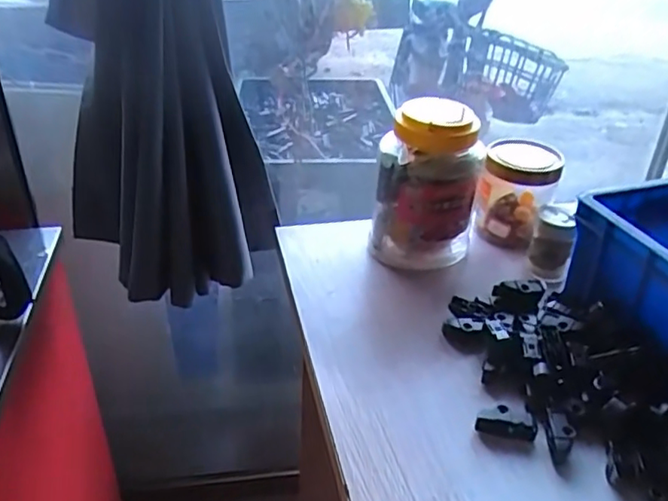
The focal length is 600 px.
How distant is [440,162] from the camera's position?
0.608 meters

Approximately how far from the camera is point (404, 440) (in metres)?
0.484

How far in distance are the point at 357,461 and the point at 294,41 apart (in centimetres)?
67.9

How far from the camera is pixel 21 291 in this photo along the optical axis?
619 millimetres

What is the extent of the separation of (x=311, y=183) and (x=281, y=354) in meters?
0.425

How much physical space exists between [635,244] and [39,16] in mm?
783

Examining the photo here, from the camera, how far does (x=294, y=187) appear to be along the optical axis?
4.030 feet

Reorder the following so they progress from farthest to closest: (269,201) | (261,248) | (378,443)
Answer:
(261,248) > (269,201) > (378,443)

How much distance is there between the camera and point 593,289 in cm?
55.8

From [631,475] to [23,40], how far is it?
34.98 inches

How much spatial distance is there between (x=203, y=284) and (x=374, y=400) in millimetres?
312

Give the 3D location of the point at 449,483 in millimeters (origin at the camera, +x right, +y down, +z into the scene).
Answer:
(85, 171, 445)

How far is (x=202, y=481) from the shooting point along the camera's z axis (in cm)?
124.2

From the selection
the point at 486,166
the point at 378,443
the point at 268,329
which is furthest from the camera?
the point at 268,329

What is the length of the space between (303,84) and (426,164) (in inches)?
19.91

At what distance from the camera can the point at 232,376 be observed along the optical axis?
142.4 cm

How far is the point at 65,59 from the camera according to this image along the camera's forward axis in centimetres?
88.3

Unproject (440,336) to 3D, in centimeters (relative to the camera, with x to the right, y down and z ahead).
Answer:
(10.2, 8.2, 57.5)

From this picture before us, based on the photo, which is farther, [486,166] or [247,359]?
[247,359]

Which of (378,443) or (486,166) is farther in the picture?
(486,166)

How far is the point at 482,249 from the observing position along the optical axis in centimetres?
70.3

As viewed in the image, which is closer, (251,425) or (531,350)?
(531,350)

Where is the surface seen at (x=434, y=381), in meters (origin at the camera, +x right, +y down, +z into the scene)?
(0.090, 0.117, 0.540)
